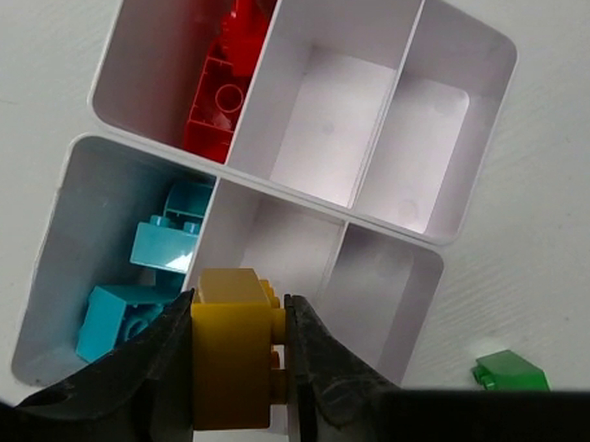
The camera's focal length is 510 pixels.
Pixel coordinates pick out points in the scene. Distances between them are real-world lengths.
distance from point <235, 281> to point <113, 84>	87 millimeters
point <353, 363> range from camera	92 millimeters
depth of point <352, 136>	298 millimeters
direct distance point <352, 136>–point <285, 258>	80 millimeters
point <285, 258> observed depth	296 millimeters
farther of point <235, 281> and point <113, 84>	Point <113, 84>
